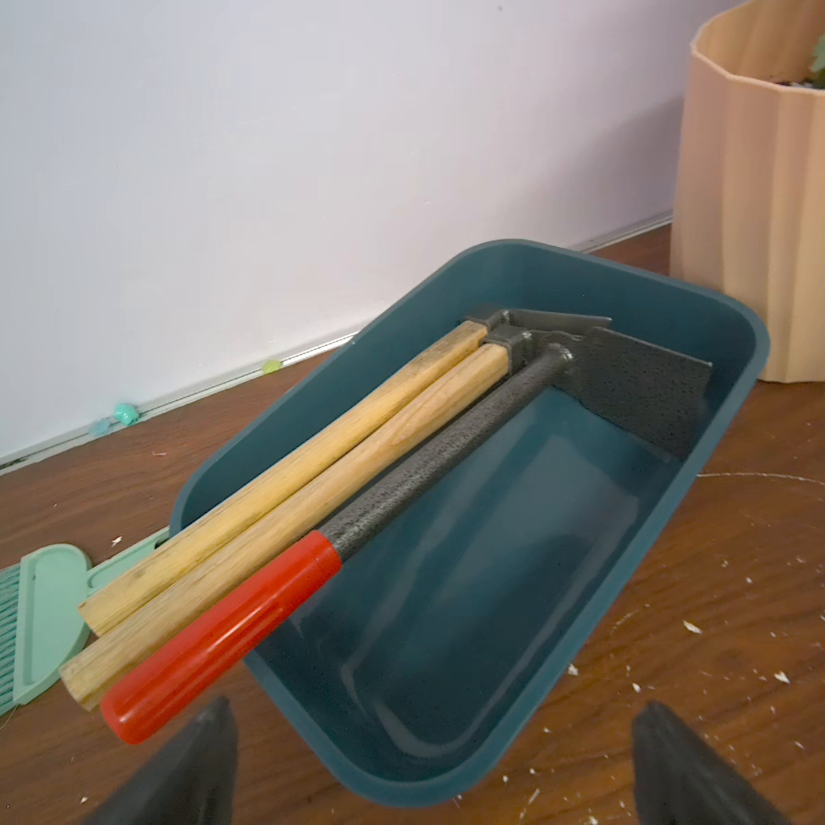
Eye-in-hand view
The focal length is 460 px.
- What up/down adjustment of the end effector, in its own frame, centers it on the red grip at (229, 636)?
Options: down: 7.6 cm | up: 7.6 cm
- down: 7.6 cm
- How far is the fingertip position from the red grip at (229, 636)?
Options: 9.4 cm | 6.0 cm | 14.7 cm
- 14.7 cm
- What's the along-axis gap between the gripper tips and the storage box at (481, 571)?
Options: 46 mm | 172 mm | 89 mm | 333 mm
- 172 mm
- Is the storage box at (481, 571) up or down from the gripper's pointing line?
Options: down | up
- down
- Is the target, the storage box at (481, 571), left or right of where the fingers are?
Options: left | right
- right
